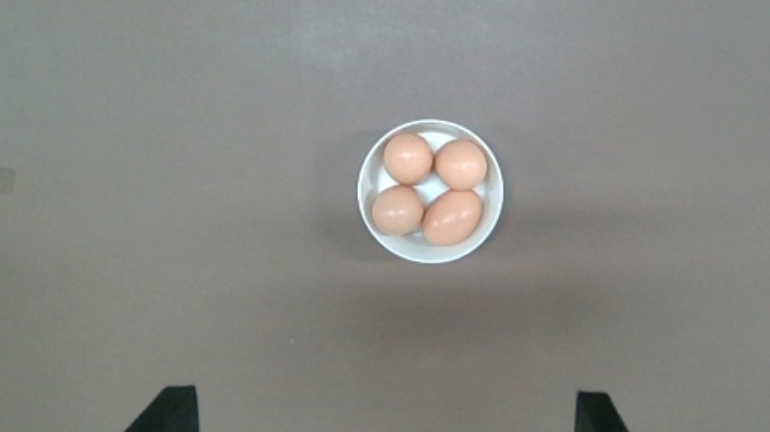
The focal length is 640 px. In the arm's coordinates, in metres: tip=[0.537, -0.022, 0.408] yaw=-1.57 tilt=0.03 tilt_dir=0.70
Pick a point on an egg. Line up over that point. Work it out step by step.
Egg: pixel (451, 219)
Spot straight below the gripper: (425, 199)
Error right in the image ≈ 0.021 m
Error up in the image ≈ -0.013 m
Image right, in the arm's axes = (cos(yaw), sin(yaw)) = (cos(-1.57), sin(-1.57)) = (0.001, -1.000)
Image up, in the arm's axes = (-sin(yaw), cos(yaw)) = (1.000, 0.001)
Move = error right × image right + error up × image up = 0.021 × (0.001, -1.000) + (-0.013) × (1.000, 0.001) = (-0.013, -0.021) m
Target = tip + move = (0.537, -0.022) + (-0.013, -0.021) = (0.524, -0.043) m
Distance to move = √((-0.013)² + (-0.021)²) = 0.025 m
Lined up to begin with (within 0.02 m)? 0.025 ≥ 0.02, so no
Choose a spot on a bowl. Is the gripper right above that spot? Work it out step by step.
Bowl: pixel (436, 131)
Spot straight below the gripper: (425, 199)
Error right in the image ≈ 0.010 m
Error up in the image ≈ 0.057 m
Image right, in the arm's axes = (cos(yaw), sin(yaw)) = (cos(-1.57), sin(-1.57)) = (0.001, -1.000)
Image up, in the arm's axes = (-sin(yaw), cos(yaw)) = (1.000, 0.001)
Move = error right × image right + error up × image up = 0.010 × (0.001, -1.000) + 0.057 × (1.000, 0.001) = (0.057, -0.010) m
Target = tip + move = (0.537, -0.022) + (0.057, -0.010) = (0.594, -0.032) m
Distance to move = √(0.057² + (-0.010)²) = 0.058 m
Lined up (within 0.02 m)? 0.058 ≥ 0.02, so no
